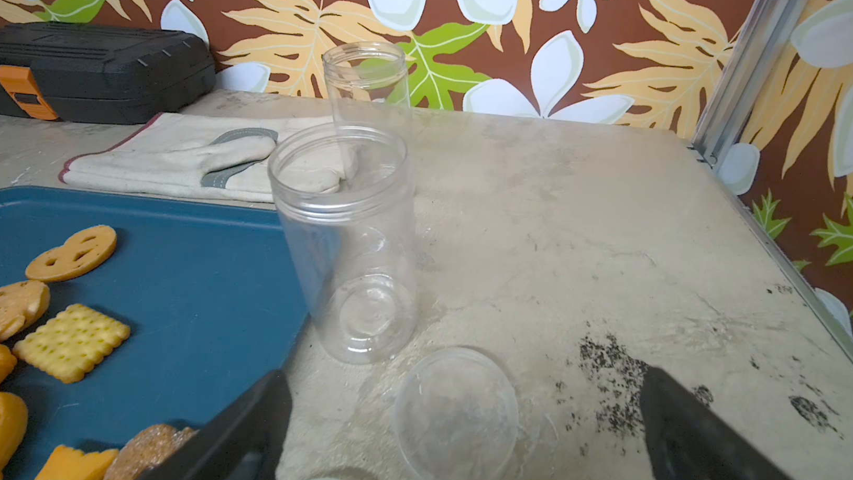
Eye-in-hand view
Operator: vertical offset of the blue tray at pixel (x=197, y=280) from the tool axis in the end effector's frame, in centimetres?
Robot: down: 7.5
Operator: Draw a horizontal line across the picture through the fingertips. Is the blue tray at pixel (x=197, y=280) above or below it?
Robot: above
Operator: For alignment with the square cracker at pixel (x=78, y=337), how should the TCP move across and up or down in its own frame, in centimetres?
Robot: left: 22.0, down: 7.2
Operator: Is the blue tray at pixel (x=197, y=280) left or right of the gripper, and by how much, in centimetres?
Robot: left: 18.6
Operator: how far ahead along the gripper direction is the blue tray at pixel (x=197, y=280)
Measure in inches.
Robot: 5.1
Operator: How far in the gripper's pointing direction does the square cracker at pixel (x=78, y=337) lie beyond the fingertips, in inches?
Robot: 3.1
